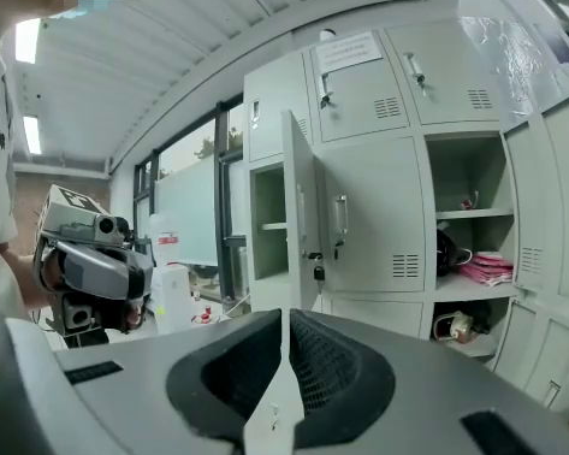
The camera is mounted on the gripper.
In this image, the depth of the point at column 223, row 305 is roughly 65.9 inches.
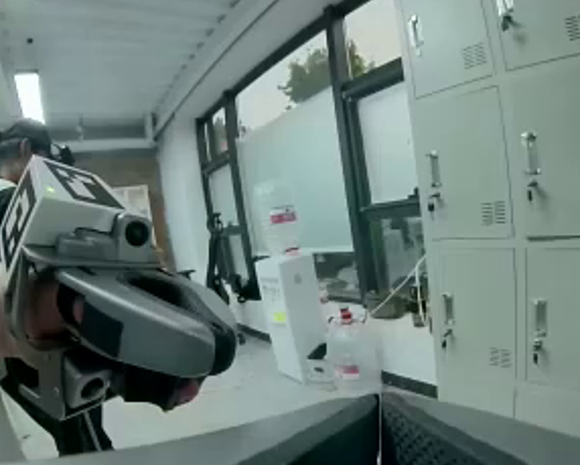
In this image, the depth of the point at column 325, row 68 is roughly 89.1 inches.
